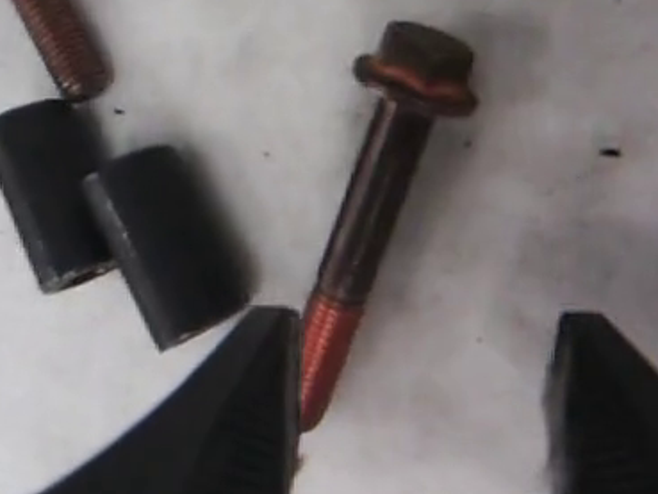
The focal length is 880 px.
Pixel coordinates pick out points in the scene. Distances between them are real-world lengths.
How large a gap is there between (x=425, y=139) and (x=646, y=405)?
0.062m

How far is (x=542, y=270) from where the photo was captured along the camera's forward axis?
0.463ft

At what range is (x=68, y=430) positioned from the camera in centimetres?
20.3

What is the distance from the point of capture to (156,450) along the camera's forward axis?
0.084 meters

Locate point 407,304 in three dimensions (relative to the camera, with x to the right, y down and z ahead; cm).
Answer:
(1.4, 1.0, 15.5)

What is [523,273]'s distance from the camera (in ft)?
0.469

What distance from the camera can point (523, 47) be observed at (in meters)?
0.135

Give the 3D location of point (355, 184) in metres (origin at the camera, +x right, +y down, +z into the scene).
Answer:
(0.004, -0.010, 0.144)

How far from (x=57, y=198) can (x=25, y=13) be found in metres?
0.037

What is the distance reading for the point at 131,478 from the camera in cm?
8.0

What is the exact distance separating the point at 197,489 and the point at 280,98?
0.311 ft

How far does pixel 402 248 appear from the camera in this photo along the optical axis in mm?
153

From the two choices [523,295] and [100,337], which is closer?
[523,295]

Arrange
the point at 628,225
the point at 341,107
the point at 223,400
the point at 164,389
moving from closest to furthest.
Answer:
the point at 223,400, the point at 628,225, the point at 341,107, the point at 164,389

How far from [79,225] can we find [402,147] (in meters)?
0.066

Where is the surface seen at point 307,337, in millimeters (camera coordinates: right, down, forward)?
(-3, 15, 152)

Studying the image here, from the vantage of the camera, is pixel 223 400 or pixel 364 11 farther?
pixel 364 11

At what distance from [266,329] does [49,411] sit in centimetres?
11.2

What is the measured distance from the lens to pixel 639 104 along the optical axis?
128 millimetres

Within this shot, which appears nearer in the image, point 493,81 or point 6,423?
point 493,81

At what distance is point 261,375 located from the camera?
99 millimetres

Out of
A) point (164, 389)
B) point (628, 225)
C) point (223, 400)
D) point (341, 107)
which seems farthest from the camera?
point (164, 389)

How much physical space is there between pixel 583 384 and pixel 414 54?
5.5cm
